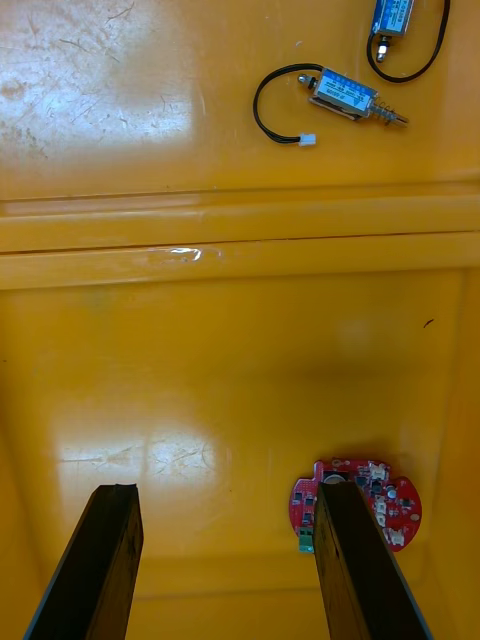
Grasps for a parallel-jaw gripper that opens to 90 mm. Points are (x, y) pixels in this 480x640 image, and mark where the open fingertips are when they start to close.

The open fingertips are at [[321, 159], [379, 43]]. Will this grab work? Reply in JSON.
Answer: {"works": false, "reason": "blocked"}

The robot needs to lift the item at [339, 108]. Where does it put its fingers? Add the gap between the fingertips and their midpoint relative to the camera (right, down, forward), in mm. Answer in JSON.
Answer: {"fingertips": [[338, 138], [366, 67]], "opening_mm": 36, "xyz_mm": [64, -108, 203]}

